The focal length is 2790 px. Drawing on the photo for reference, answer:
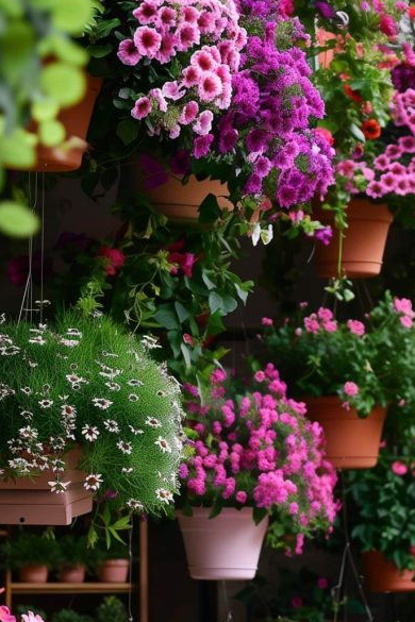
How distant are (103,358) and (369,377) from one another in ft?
8.76

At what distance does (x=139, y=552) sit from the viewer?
10.2 meters

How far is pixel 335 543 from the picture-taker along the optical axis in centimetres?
914

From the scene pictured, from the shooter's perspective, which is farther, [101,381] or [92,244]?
[92,244]

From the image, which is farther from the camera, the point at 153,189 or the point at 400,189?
the point at 400,189

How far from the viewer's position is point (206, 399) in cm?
698

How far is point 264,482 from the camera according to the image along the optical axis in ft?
22.8

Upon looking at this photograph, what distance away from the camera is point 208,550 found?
23.7 feet

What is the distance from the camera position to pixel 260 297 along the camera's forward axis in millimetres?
10261

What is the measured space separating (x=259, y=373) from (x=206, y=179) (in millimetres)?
1463

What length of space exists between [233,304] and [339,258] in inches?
77.7

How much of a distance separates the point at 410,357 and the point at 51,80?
21.3 feet

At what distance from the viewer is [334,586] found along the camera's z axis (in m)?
9.74

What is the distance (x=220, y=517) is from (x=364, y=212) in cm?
153

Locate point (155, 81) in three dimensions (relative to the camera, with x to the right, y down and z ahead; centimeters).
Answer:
(-10, -45, 554)

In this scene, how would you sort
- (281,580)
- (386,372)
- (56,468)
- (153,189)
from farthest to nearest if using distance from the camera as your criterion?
(281,580) > (386,372) > (153,189) > (56,468)

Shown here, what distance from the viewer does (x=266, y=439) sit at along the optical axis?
710cm

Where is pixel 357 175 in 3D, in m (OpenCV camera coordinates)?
(0.43, -0.39, 8.00)

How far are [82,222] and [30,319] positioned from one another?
187 inches

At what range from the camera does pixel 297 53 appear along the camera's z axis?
6.23 meters

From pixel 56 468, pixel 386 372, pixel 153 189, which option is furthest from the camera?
pixel 386 372

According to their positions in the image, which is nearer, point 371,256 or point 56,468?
point 56,468

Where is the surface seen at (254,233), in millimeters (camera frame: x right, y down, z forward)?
(112, -183, 6580)
